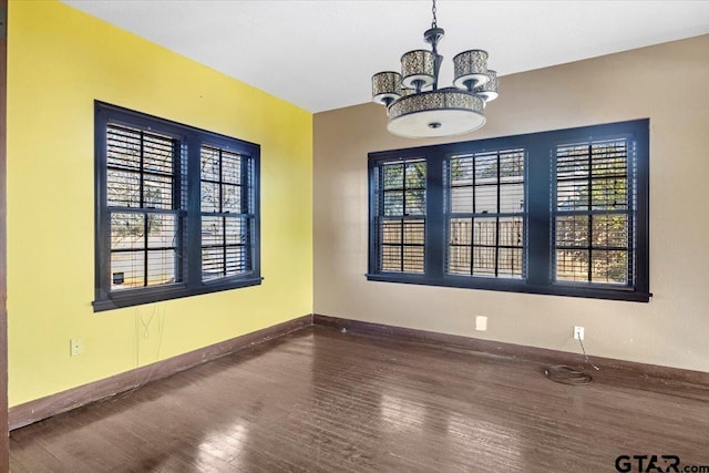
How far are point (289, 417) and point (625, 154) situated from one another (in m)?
3.63

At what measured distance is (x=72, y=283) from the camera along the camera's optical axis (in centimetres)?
285

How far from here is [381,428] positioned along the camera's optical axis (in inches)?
99.4

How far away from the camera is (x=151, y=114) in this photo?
11.0 ft

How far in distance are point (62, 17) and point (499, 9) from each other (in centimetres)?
315

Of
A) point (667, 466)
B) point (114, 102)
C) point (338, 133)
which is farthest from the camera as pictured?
point (338, 133)

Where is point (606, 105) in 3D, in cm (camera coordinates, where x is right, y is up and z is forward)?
(231, 120, 358)

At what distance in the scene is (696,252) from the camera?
325 cm

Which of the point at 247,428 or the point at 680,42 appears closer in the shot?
the point at 247,428

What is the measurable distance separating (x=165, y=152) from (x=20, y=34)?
1.22 metres

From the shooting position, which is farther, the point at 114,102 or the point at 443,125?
the point at 114,102

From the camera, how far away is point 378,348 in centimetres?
428

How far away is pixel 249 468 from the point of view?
6.94 ft

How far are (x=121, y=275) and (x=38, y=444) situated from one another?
1265 mm

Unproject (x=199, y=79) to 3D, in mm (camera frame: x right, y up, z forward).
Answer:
(-1492, 1519, 3771)

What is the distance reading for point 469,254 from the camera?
4324 mm

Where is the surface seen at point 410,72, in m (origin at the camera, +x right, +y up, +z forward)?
(0.30, 0.88, 2.10)

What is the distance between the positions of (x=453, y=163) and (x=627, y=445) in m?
2.97

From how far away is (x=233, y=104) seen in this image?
163 inches

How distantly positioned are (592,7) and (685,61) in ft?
3.83

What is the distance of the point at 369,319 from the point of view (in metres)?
4.91

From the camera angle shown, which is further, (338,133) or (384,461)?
(338,133)

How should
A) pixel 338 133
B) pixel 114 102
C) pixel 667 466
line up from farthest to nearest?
1. pixel 338 133
2. pixel 114 102
3. pixel 667 466
